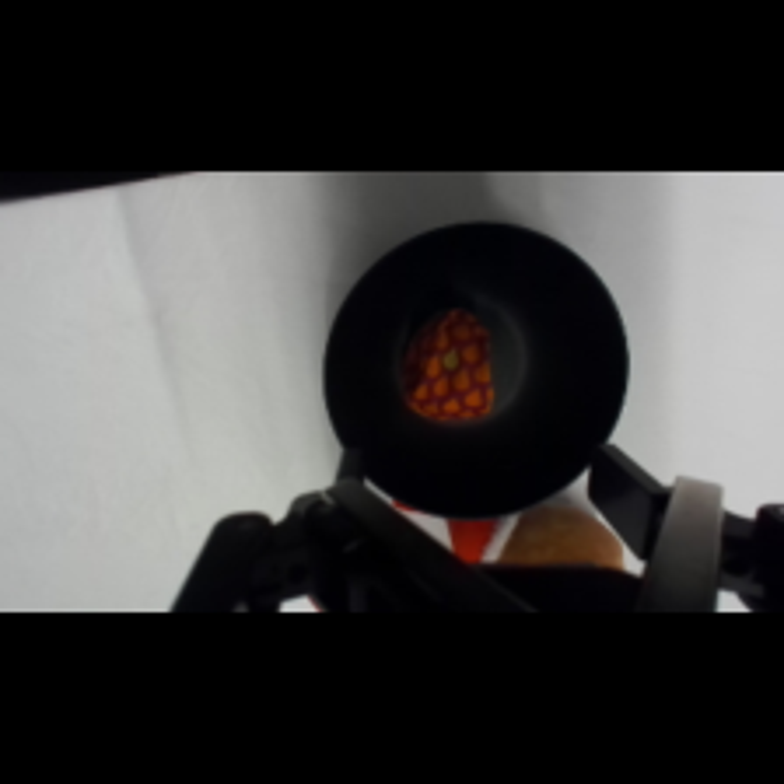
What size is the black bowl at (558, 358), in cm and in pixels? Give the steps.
Real size ≈ 17.7 cm
Edge pixels: (327, 371), (624, 371)
Apparent size = 624 - 327 = 297 px
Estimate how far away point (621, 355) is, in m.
0.25
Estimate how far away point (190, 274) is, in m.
0.29
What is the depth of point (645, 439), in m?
0.32
